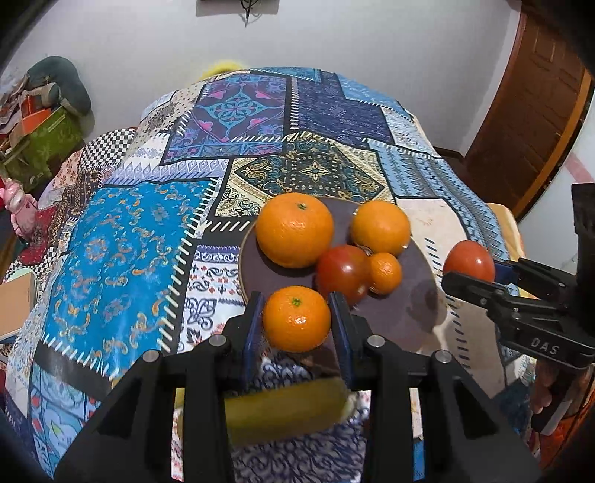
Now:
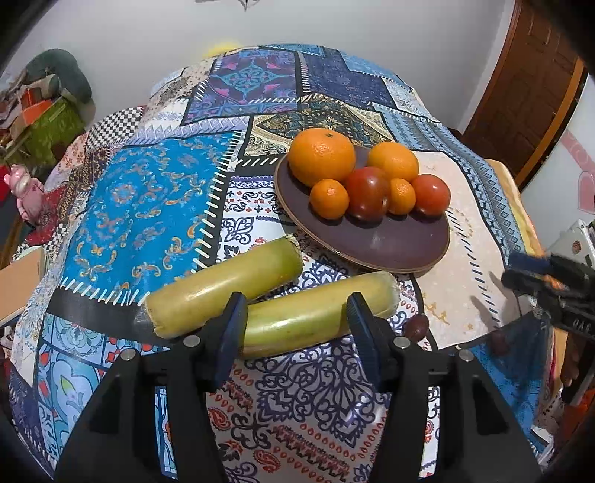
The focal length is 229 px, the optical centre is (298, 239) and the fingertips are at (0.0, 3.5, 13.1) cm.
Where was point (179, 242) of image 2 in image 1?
[144, 318]
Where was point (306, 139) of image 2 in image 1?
[276, 211]
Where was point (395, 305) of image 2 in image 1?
[351, 412]
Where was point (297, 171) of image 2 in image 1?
[265, 247]
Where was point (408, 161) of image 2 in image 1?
[396, 228]
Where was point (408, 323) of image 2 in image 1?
[368, 421]
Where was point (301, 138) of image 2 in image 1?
[272, 207]
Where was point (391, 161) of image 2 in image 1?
[377, 230]
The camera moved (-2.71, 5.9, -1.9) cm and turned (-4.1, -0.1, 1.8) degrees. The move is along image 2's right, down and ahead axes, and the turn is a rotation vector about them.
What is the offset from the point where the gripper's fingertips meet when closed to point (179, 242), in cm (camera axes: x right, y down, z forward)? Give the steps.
Match in image 1: (144, 318)
Lens distortion: too large to triangulate
Depth ≈ 17.8 cm
Right of the camera ≈ -10.3 cm
Down from the camera ≈ 0.2 cm
Offset = (right, down, depth) - fingertips = (-10.3, 0.2, 17.8) - (0.0, 3.5, 13.1) = (-10.3, -3.3, 4.7) cm
Between the fingers? no
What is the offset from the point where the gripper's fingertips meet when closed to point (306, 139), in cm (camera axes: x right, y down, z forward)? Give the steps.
Match in image 1: (276, 211)
Lens distortion: too large to triangulate
Depth ≈ 19.8 cm
Right of the camera ≈ 0.7 cm
Down from the camera ≈ -9.3 cm
Offset = (right, down, depth) - fingertips = (0.7, -9.3, 19.8) - (0.0, 3.5, 13.1) = (0.7, -12.8, 6.7) cm
Between the fingers? no
